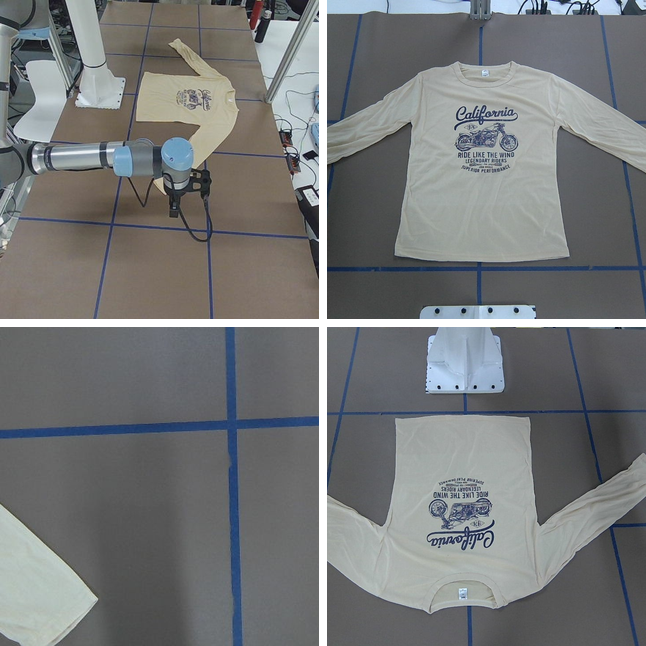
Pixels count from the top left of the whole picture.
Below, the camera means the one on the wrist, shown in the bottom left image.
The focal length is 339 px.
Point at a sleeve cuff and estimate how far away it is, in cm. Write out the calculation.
Location: (63, 620)
Edge pixels: (55, 617), (67, 633)
Apparent size = sqrt((67 - 55)^2 + (633 - 617)^2) = 20 px
Actual size ≈ 2.2 cm
Distance from the camera = focal length * actual size / apparent size = 339 * 2.2 / 20 = 37.3 cm
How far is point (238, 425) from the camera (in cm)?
36.2
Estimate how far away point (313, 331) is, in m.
0.36
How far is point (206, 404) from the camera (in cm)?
36.5
